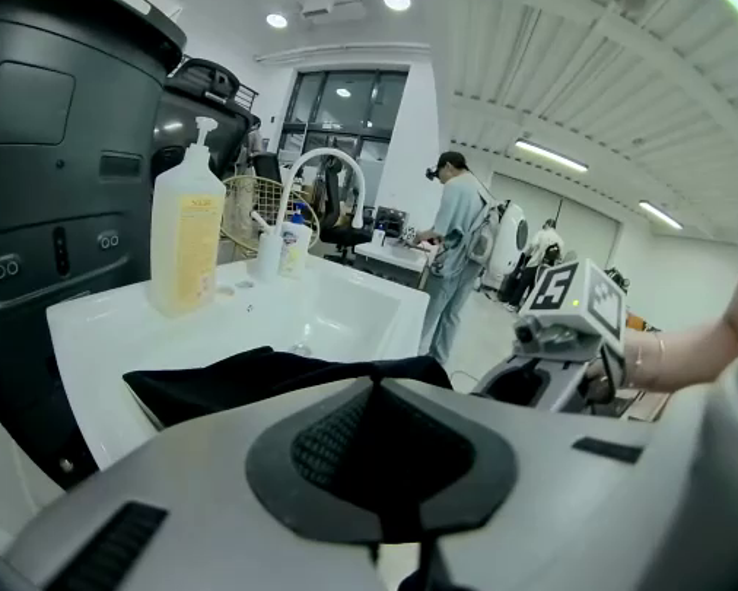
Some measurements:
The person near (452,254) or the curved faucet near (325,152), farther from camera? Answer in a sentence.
Given the person near (452,254) and the curved faucet near (325,152), the farther one from the lens is the person.

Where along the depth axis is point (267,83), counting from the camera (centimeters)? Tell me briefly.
In camera coordinates, point (267,83) has a depth of 448 centimetres.

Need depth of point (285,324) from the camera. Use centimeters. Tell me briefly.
Looking through the camera, point (285,324) is about 58 centimetres away.

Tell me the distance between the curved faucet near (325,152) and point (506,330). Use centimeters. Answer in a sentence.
The Euclidean distance from the curved faucet near (325,152) to point (506,330) measures 293 centimetres.

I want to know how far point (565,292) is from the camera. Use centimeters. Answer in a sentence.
In this image, the depth of point (565,292) is roughly 16 centimetres.

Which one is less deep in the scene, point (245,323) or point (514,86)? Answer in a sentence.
Between point (245,323) and point (514,86), the one closer to the camera is point (245,323).

